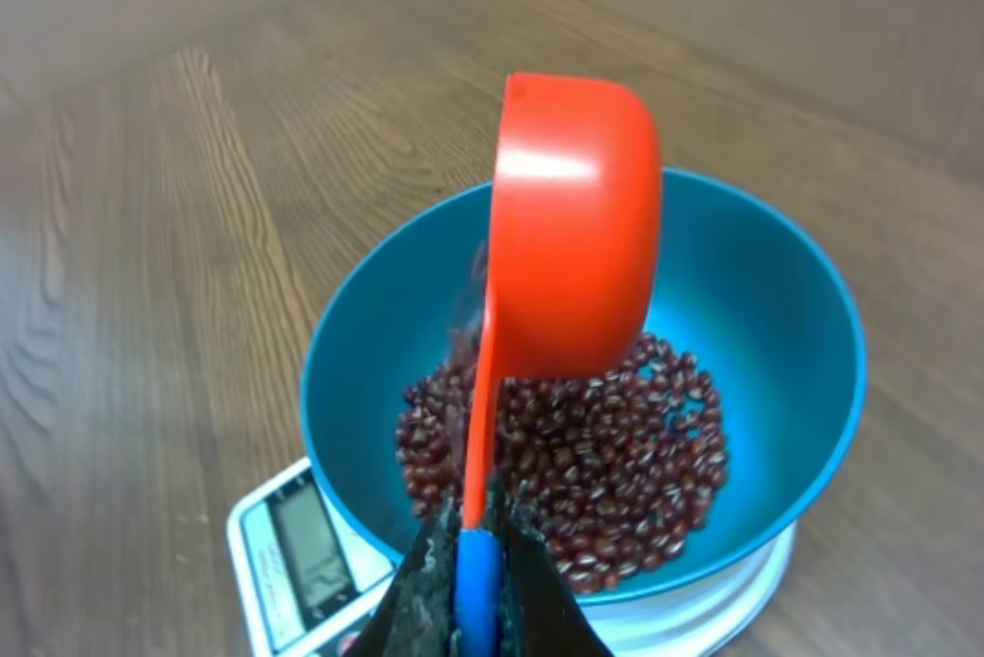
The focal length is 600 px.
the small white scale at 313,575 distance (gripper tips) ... 170 mm
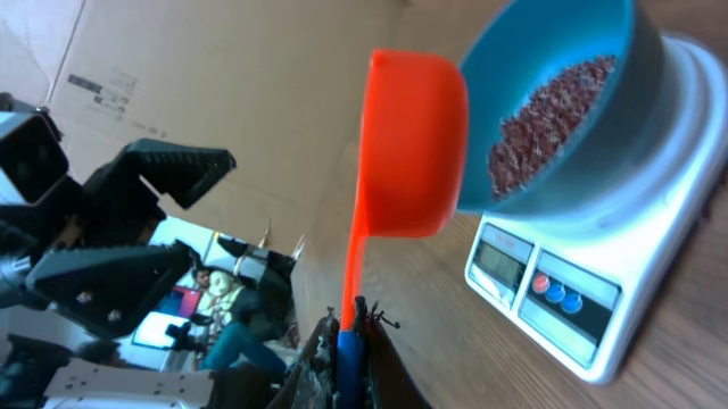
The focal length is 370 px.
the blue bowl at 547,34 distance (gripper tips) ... 280 mm
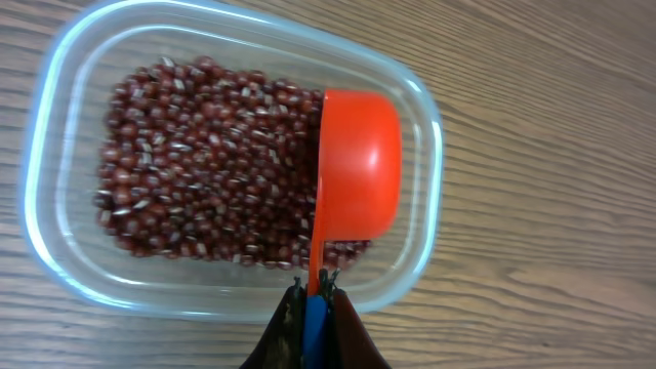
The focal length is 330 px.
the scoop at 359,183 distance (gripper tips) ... 40 mm
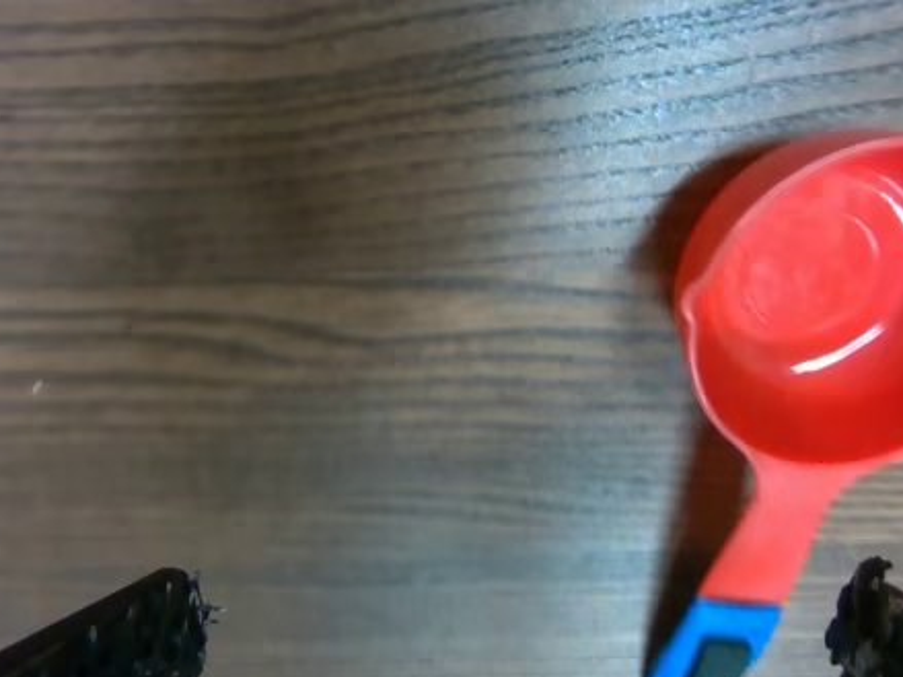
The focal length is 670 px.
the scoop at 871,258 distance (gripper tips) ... 100 mm
